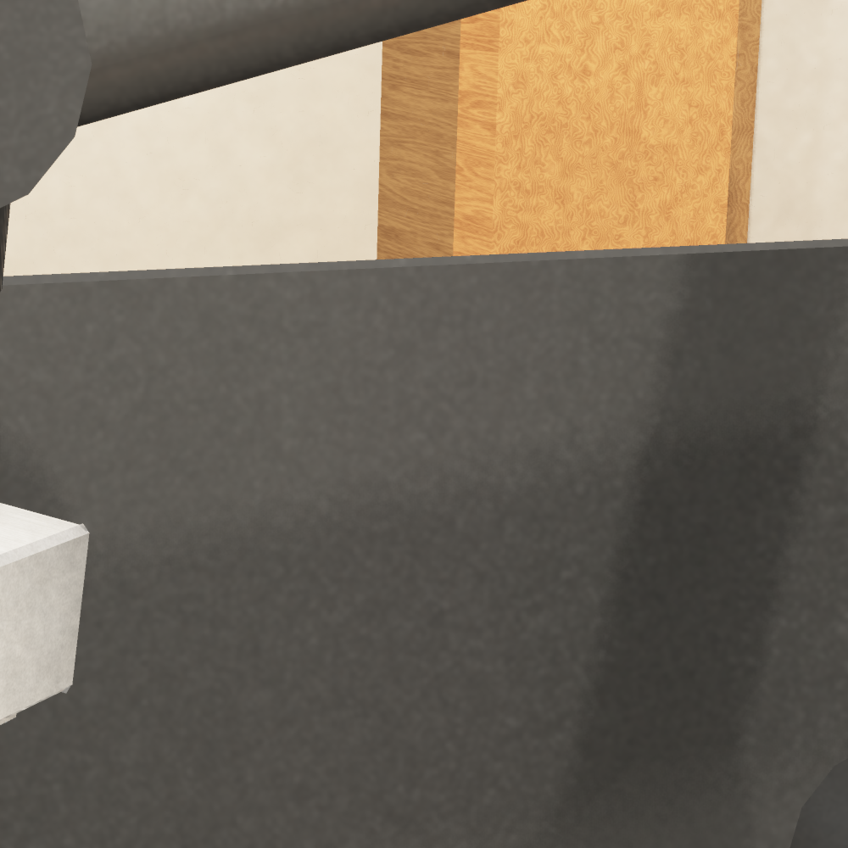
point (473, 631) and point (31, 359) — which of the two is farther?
point (473, 631)

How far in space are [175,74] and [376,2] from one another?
65 millimetres

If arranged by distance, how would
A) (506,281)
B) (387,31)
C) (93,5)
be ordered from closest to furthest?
(93,5)
(387,31)
(506,281)

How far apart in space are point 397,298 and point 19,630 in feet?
1.051

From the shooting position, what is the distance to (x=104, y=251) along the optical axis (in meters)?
3.708

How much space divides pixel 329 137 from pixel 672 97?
127.8cm

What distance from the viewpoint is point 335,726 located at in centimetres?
102.8

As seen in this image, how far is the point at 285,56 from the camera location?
0.728 m

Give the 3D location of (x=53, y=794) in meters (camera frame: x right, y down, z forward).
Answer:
(-0.151, 0.151, 0.978)

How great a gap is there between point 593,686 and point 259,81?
105.02 inches

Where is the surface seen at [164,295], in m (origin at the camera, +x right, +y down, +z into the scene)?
(-0.103, -0.051, 0.952)

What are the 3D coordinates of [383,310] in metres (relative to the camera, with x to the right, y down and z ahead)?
(-0.017, -0.047, 0.995)

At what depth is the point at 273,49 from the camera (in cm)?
72.2

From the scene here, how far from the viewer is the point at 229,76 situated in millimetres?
729

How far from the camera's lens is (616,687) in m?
1.087

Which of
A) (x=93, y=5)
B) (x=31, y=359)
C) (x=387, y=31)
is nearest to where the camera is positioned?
(x=93, y=5)

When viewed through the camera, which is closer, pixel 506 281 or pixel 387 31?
pixel 387 31

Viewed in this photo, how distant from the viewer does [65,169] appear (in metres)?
3.679

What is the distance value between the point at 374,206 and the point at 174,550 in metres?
2.744

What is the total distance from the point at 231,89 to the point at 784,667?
264.3 cm

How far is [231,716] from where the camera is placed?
3.299 ft

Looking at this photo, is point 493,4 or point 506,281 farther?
point 506,281

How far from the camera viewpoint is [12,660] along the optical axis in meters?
0.718
